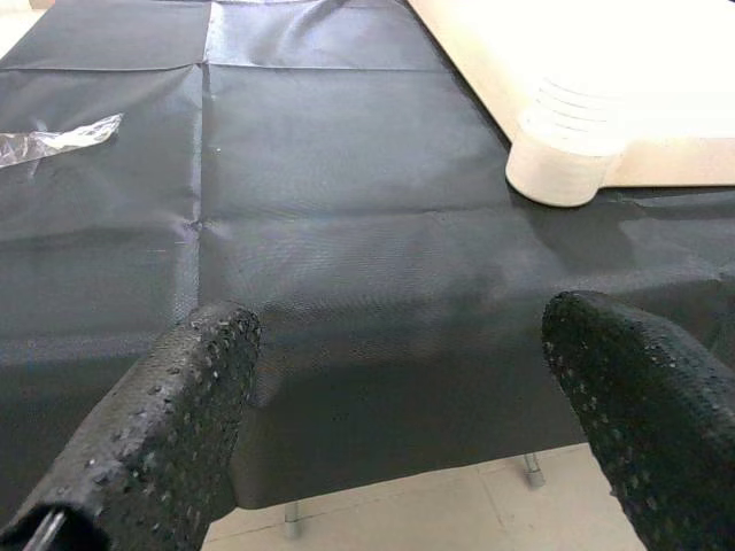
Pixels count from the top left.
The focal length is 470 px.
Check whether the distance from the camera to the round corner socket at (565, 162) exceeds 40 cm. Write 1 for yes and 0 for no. 0
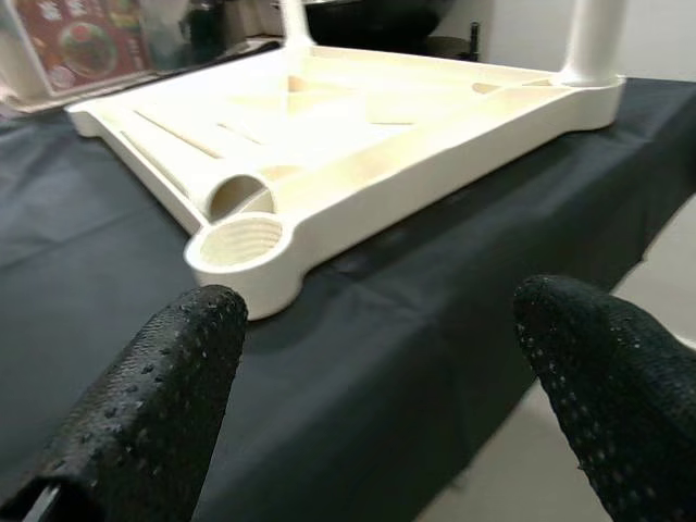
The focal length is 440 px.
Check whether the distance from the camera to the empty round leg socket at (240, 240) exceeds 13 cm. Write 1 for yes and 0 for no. 1
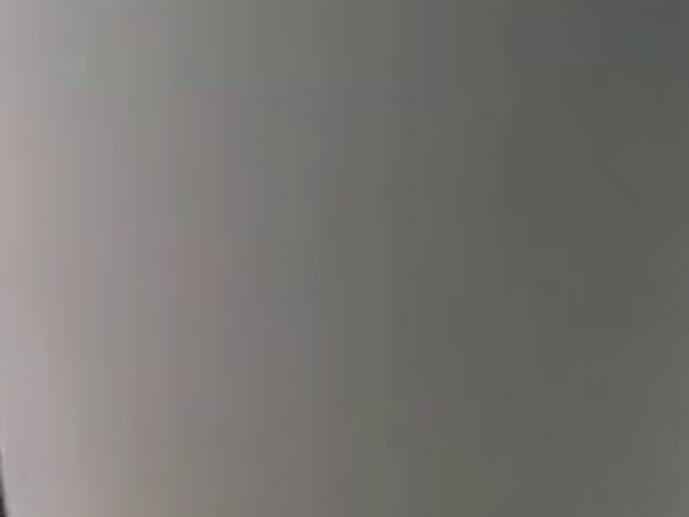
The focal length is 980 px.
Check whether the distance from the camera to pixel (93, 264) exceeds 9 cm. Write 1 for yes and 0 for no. 0
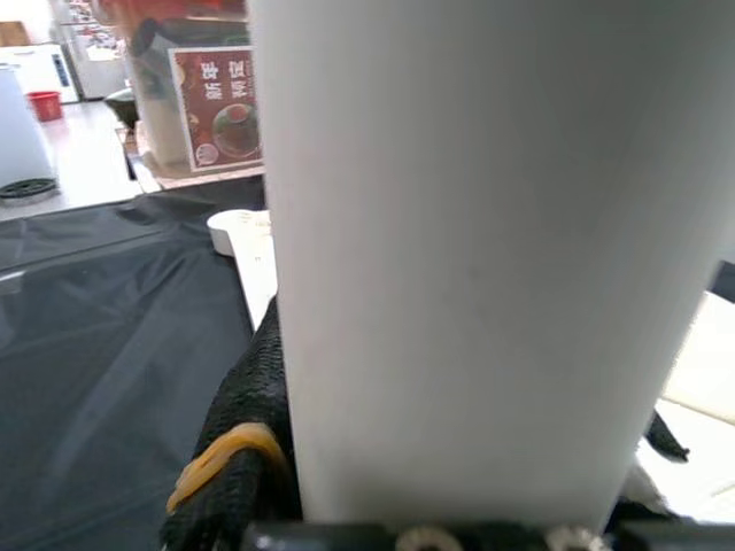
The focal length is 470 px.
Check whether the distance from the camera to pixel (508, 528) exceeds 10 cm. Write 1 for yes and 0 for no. 0
